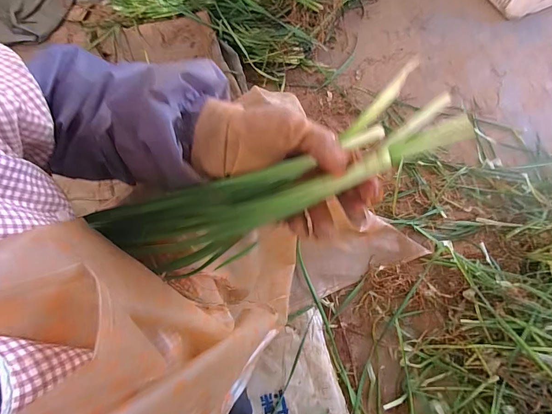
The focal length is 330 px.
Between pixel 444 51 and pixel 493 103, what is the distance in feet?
0.661

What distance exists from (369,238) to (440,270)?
0.170 meters

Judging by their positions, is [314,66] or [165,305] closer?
[165,305]

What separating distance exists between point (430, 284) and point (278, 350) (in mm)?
364

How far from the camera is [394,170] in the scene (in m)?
0.826

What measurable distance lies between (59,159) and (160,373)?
208 mm

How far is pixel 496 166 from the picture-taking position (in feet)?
2.748

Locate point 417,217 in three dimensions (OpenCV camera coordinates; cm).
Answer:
(33.5, 2.4, 78.1)

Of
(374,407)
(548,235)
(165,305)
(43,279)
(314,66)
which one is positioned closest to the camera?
(43,279)

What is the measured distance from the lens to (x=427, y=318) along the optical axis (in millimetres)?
719

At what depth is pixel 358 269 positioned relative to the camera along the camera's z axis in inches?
29.58

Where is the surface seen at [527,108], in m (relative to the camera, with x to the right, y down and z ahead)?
(0.689, -0.271, 0.897)

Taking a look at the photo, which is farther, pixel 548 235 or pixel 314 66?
pixel 314 66

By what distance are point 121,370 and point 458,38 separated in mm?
1131

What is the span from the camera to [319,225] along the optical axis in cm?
27.8

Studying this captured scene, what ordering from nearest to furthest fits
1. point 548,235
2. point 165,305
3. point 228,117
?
point 228,117
point 165,305
point 548,235

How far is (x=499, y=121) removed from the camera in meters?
0.891

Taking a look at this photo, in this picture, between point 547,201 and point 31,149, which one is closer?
point 31,149

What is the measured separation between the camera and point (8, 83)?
0.273 meters

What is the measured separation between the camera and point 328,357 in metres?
0.682

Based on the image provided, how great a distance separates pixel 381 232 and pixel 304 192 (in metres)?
0.552

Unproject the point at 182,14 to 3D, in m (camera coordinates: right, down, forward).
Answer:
(-0.220, -0.456, 0.793)

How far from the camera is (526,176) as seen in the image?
0.811m
